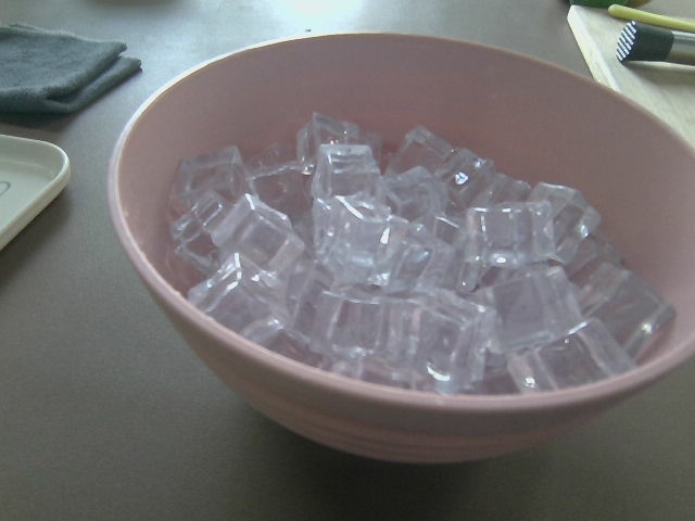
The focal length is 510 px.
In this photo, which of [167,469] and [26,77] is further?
[26,77]

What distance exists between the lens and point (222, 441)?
0.651 feet

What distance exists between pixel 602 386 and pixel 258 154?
0.182 meters

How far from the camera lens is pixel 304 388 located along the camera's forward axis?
115mm

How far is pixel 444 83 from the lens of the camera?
0.839 feet

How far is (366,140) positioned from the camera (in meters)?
0.259

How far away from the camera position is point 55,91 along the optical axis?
376 millimetres

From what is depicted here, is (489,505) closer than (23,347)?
Yes

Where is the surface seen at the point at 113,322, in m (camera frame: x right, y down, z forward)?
(-0.110, 0.028, 0.236)

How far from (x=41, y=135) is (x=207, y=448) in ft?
0.888

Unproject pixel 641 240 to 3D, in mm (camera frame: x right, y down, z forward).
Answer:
(118, -9, 204)

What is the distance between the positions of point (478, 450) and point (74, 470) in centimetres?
14.8

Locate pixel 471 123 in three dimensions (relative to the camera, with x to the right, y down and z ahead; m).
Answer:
(0.063, -0.072, 0.258)

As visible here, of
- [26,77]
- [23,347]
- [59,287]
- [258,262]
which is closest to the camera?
[258,262]

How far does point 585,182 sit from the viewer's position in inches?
9.07

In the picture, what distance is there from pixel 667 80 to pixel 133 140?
460 mm

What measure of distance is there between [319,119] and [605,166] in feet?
0.440

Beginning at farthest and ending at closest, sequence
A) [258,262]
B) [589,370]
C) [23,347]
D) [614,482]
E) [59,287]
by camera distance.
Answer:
[59,287] > [23,347] > [614,482] > [258,262] > [589,370]

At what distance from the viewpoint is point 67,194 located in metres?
0.302

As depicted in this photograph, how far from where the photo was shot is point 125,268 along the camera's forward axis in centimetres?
26.2

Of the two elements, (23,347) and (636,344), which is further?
(23,347)

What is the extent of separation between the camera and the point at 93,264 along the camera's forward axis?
0.861 ft

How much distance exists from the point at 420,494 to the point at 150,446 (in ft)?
0.344
